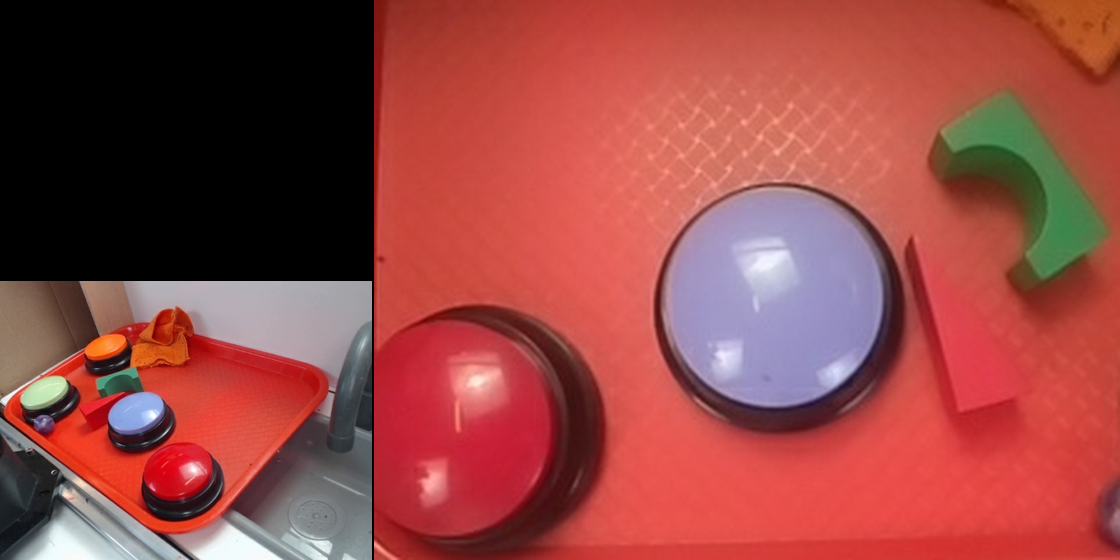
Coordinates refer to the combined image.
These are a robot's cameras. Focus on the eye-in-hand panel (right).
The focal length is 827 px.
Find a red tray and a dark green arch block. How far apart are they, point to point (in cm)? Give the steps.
Red tray: at (597, 39), depth ≈ 30.5 cm
Dark green arch block: at (1024, 189), depth ≈ 28.8 cm
Difference across the image ≈ 16.8 cm
Depth difference = 30.5 - 28.8 = 1.7 cm
Straight-line distance = √(difference across the image² + depth difference²) = √(16.8² + 1.7²) = 16.9 cm
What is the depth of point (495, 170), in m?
0.303
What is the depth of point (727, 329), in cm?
26.8
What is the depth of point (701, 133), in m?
0.303
